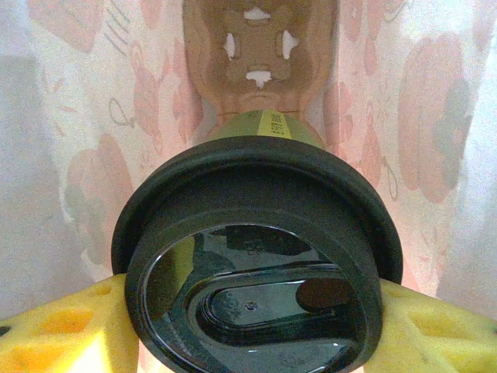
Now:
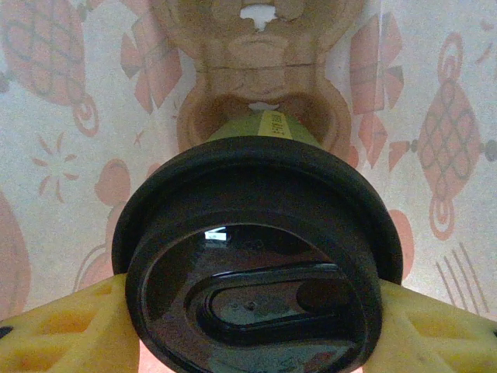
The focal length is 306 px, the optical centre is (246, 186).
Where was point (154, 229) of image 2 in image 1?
on the gripper
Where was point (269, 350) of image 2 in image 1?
moved
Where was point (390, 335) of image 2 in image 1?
on the gripper
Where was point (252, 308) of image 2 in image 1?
moved
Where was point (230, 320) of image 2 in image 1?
moved
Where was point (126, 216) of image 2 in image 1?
on the gripper
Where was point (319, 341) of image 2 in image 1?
moved
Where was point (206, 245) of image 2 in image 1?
moved
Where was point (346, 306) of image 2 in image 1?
on the gripper
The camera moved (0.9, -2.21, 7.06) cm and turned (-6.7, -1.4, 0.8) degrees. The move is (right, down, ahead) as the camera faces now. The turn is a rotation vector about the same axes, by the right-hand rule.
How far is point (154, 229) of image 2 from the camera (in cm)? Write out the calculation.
In image 1: it moves with the camera, so can't triangulate
Depth by eye ≈ 7.3 cm
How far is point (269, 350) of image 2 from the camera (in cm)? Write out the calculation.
In image 1: it moved, so can't triangulate
Depth by eye ≈ 8.4 cm
